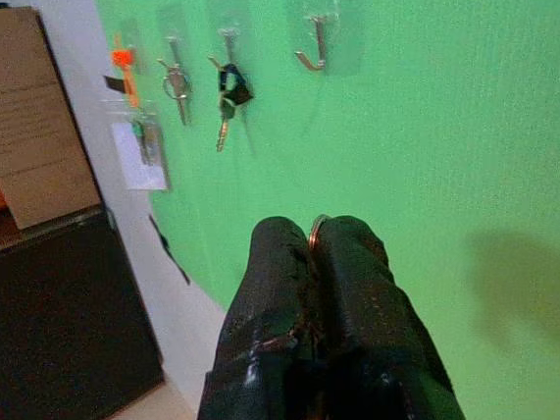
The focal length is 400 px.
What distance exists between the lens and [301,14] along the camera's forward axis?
0.646 feet

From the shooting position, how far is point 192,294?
22.07 inches

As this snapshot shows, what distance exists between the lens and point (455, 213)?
17.2 centimetres

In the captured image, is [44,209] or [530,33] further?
[44,209]

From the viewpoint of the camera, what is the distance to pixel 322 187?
9.34 inches

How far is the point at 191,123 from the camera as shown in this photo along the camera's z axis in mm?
343

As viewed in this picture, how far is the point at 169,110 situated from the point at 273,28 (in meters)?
0.183

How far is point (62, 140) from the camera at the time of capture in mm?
753

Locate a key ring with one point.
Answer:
(317, 227)

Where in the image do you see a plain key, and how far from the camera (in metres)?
(176, 83), 0.325 metres

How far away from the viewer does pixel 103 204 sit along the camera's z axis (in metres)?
0.824

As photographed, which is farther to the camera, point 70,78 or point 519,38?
point 70,78

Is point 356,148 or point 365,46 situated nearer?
point 365,46

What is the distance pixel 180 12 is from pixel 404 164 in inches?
8.29

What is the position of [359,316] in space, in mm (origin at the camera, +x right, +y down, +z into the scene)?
(13, 17, 65)

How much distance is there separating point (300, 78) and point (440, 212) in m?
0.102

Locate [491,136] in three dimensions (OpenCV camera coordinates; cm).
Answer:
(8.0, -2.8, 14.8)

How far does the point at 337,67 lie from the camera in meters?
0.192

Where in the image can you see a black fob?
[230, 87]

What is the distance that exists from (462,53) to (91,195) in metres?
0.806
